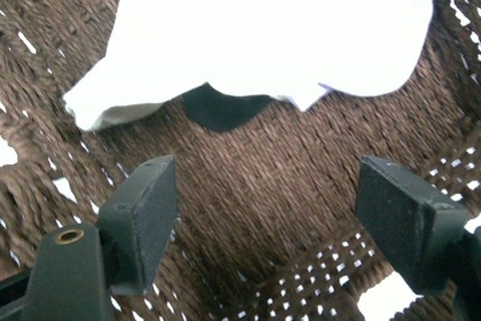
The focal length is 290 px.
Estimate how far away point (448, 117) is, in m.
0.20
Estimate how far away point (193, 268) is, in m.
0.21
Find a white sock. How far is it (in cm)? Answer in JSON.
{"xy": [262, 47], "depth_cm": 17.2}
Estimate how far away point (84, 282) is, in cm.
5.3
